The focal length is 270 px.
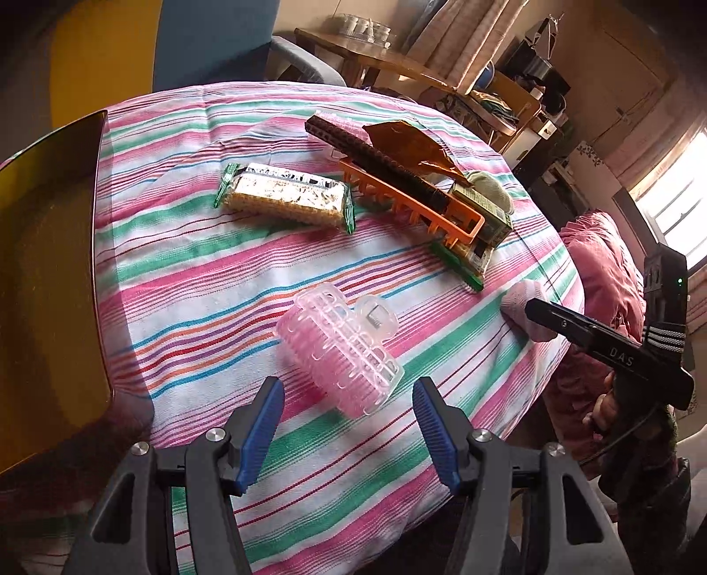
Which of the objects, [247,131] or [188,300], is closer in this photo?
[188,300]

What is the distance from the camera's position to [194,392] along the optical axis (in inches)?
4.78

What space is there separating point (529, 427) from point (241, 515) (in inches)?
37.41

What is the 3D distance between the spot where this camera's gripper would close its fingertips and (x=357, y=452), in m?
0.044

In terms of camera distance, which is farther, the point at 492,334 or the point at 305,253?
the point at 492,334

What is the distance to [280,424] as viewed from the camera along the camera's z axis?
5.07 inches

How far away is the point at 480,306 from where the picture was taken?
22.2 centimetres

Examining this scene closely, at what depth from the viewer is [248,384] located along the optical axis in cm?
13.3

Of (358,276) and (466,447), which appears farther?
(358,276)

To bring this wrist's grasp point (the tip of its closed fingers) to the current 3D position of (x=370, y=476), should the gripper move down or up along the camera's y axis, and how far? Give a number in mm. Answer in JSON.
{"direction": "down", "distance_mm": 59}

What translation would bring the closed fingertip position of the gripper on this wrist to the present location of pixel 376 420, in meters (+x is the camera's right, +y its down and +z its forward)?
(0.017, 0.030, 0.016)

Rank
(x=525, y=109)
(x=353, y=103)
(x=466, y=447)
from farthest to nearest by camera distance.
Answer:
1. (x=525, y=109)
2. (x=353, y=103)
3. (x=466, y=447)

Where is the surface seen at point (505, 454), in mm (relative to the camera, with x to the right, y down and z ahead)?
(48, 44, 63)

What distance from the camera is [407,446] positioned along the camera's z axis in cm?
14.4

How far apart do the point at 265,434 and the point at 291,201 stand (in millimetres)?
153

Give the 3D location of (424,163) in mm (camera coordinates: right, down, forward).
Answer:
(75, -142, 232)

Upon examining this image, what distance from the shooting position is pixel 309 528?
0.107 m

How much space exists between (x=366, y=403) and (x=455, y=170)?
232 mm

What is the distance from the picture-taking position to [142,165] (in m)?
0.172

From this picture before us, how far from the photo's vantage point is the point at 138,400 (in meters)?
0.093

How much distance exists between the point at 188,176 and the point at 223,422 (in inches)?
7.68

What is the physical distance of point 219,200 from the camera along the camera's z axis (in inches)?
6.76

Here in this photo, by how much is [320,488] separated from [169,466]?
8.4cm

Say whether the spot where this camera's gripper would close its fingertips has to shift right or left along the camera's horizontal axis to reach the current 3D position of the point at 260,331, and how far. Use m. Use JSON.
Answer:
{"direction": "left", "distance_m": 0.049}

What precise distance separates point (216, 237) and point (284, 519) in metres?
0.178

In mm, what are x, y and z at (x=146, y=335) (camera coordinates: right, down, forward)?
(-115, 15, 124)

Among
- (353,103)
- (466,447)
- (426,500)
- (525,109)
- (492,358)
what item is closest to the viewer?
(466,447)
